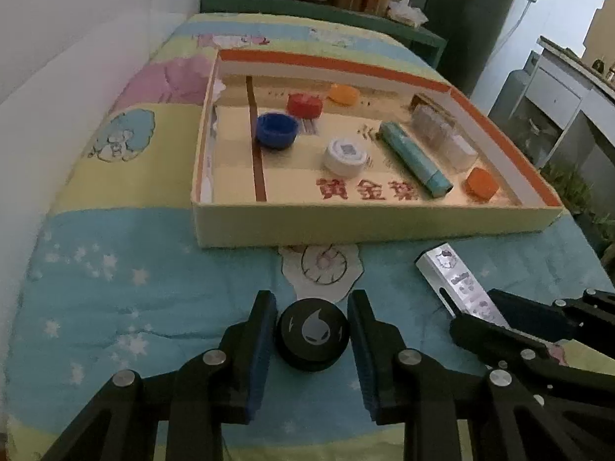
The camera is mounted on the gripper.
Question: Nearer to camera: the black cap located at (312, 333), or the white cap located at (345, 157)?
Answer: the black cap

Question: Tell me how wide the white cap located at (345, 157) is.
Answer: around 1.1 inches

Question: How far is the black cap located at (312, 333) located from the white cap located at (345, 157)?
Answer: around 5.0 inches

